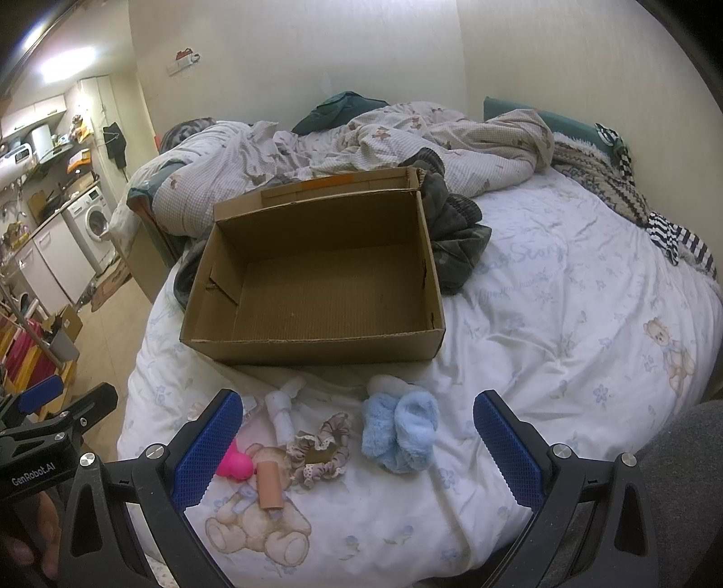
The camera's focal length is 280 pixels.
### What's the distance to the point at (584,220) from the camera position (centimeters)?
49.4cm.

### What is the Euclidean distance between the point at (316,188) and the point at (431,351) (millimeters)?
374mm.

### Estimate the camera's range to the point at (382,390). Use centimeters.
26.1cm.

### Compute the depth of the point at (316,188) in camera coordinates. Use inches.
19.0in.

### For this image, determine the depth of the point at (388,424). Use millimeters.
230mm.

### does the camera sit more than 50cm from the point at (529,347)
No.

